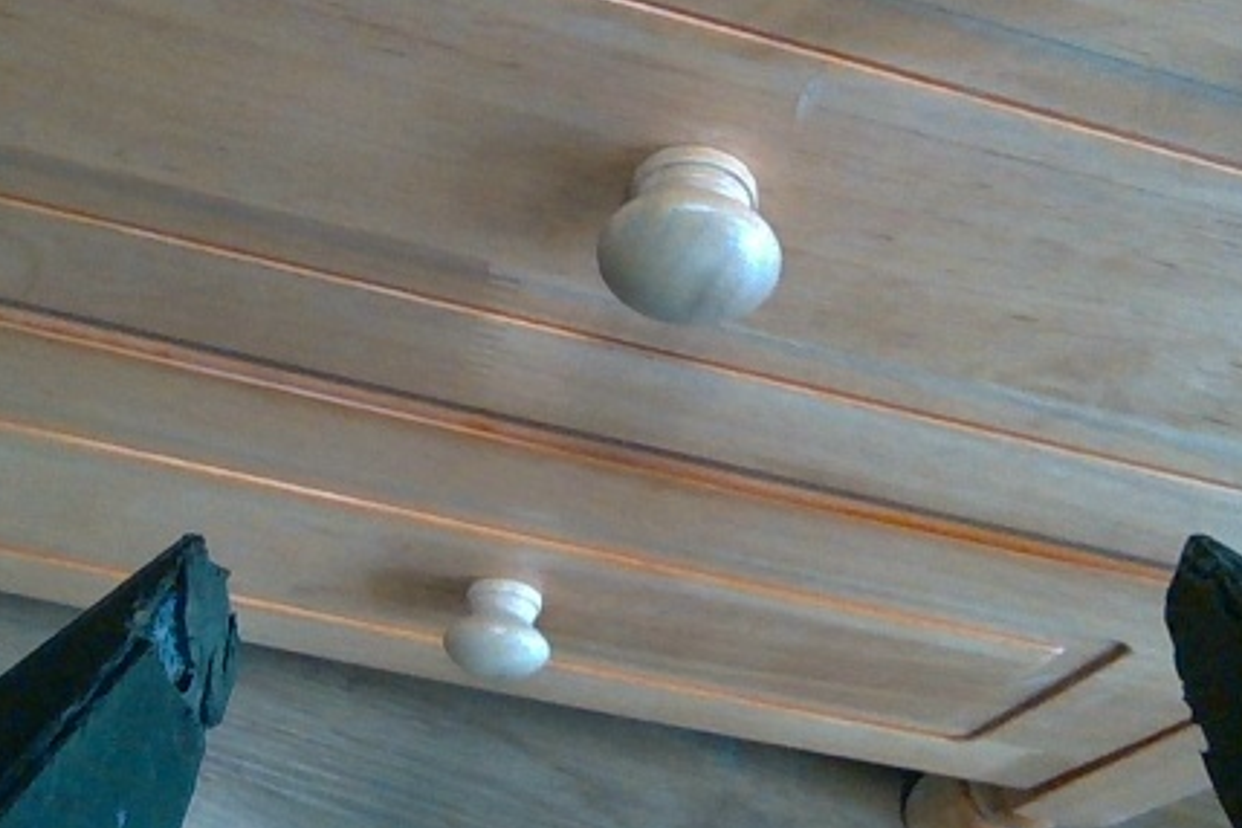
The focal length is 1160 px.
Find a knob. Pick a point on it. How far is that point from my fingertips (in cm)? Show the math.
Where the fingertips would meet: at (668, 565), depth ~ 10.0 cm
Knob: at (690, 244), depth ~ 15.5 cm
Ahead = object depth - fingertip depth = 15.5 - 10.0 = 5.5 cm
Right of the fingertips ~ 0.7 cm
Down from the fingertips ~ -3.1 cm
Total distance = sqrt(ahead**2 + right**2 + down**2) = sqrt(5.5**2 + 0.7**2 + (-3.1)**2) = 6.4 cm
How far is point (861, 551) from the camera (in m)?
0.25
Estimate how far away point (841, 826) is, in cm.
45.5
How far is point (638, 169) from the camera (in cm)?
16.8
